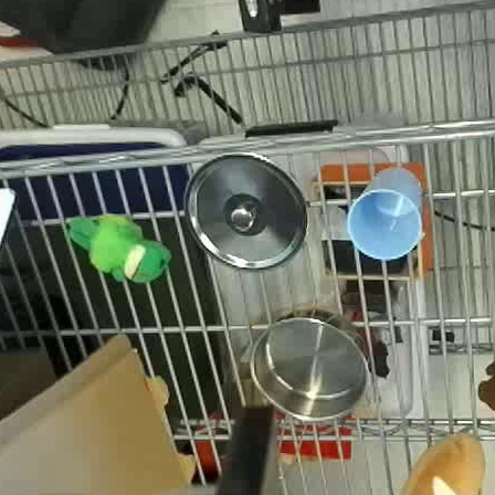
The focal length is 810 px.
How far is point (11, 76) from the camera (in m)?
1.327
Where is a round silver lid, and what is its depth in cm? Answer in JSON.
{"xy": [248, 211], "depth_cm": 59.4}
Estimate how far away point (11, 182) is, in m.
0.735
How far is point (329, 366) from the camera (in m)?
0.640
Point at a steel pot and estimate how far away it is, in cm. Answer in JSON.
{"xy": [311, 371], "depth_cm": 64.4}
